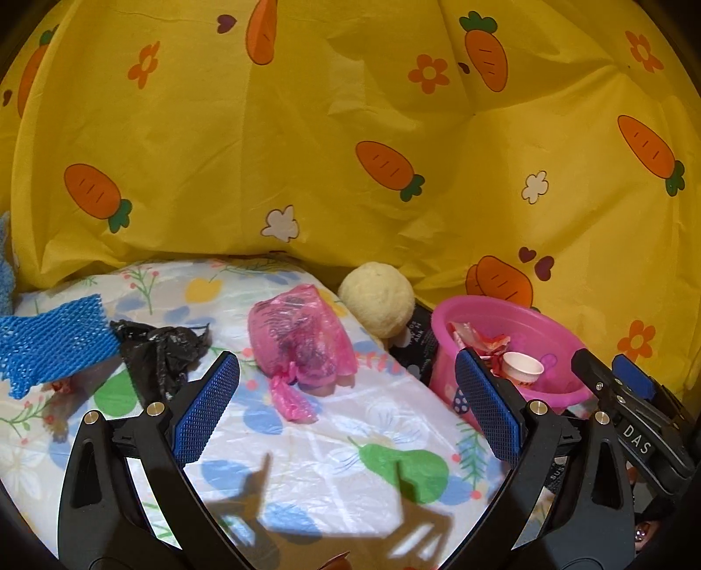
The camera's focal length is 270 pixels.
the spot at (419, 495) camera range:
16 centimeters.
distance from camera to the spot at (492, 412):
7 centimeters.
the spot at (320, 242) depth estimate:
46 centimeters.
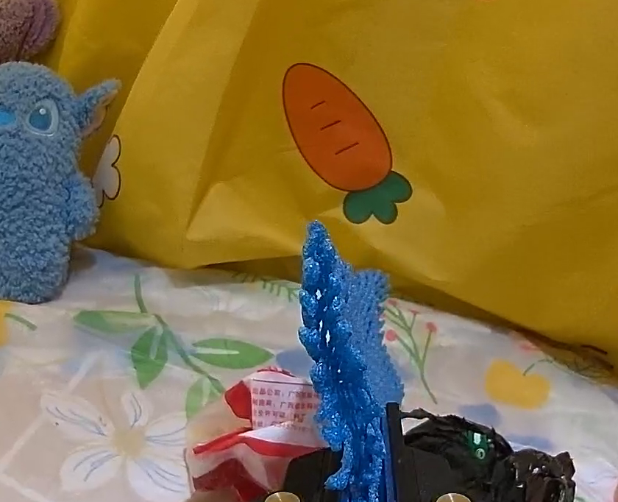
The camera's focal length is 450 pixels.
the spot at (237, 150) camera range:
37 centimeters.
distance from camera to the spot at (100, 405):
23 centimeters.
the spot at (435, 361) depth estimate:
37 centimeters.
